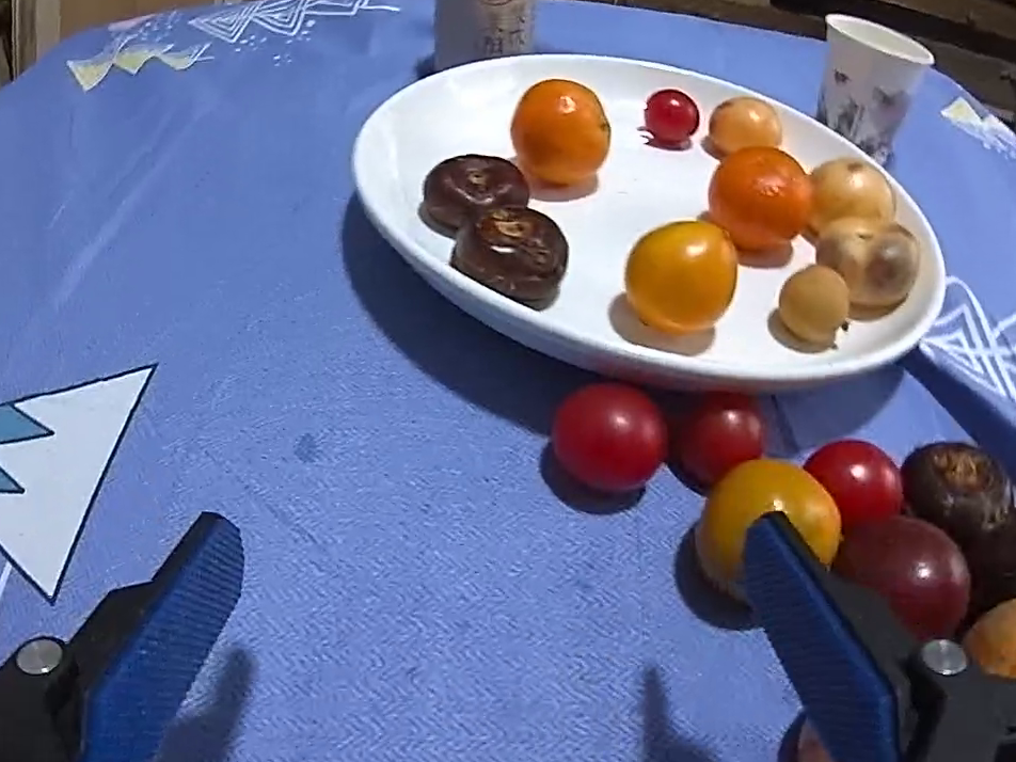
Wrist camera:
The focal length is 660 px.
[request] Could you tell me the width of the round orange-yellow tomato at (681, 269)? Reply in plain English.
[reply] To grasp the round orange-yellow tomato at (681, 269), the gripper must open about 3.7 centimeters.
[request] narrower than 10 centimeters, the orange at (562, 133)?
[reply] yes
[request] distance from camera to the white plate at (461, 110)? Reply in plain English.
[reply] The depth of the white plate at (461, 110) is 31.4 centimeters.
[request] Which lies at a shorter distance from the camera: the round orange-yellow tomato at (681, 269) or the orange at (562, 133)? Reply in plain English.
[reply] Out of the round orange-yellow tomato at (681, 269) and the orange at (562, 133), closest to the camera is the round orange-yellow tomato.
